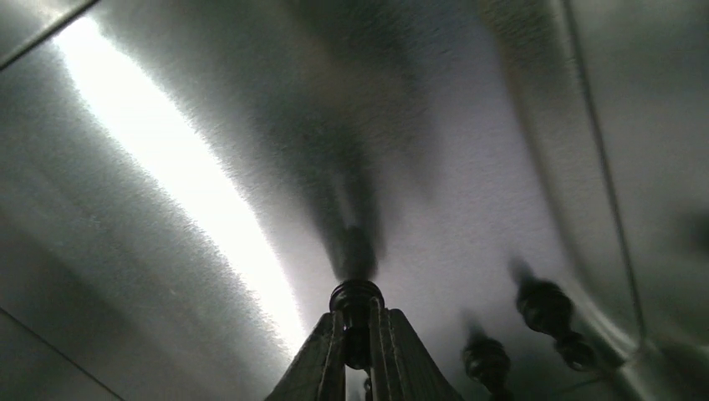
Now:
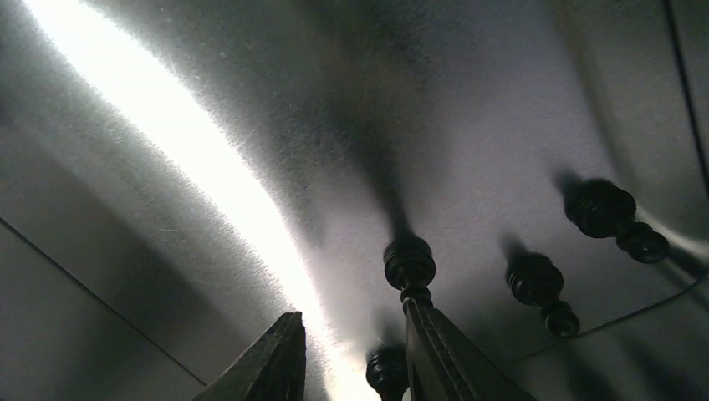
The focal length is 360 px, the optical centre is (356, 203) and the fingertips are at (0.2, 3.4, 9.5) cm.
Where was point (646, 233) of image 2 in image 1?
[578, 345]
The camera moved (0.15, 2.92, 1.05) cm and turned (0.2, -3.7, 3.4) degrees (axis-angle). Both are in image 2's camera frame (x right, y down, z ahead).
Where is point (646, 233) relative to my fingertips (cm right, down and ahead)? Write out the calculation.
Match in image 1: (578, 345)
Lens distortion: small
Without the rotation = (578, 345) rotated by (-0.2, 3.7, -3.4) degrees = (620, 338)
Parallax in y = 338 - 233 = 105 px
Pixels from centre = 338 - 203 = 135 px
Depth = (focal length × move down - pixels from centre × move ahead) / parallax = (360 × 2.92 - 135 × 1.05) / 105 = (1051.2 - 141.75) / 105 = 909.45 / 105 = 8.7 cm
Right of the camera = (x - centre x) × depth / focal length = (646 - 356) × 8.7 / 360 = 7.0 cm
Down from the camera = (y - centre y) × depth / focal length = (233 - 203) × 8.7 / 360 = 0.7 cm
From the fingertips = (right, down, depth) - fingertips = (7.0, 0.7, 8.7) - (0.2, 3.4, 9.5) = (6.8, -2.7, -0.8) cm
If I closed now, would that point be between the fingertips? no
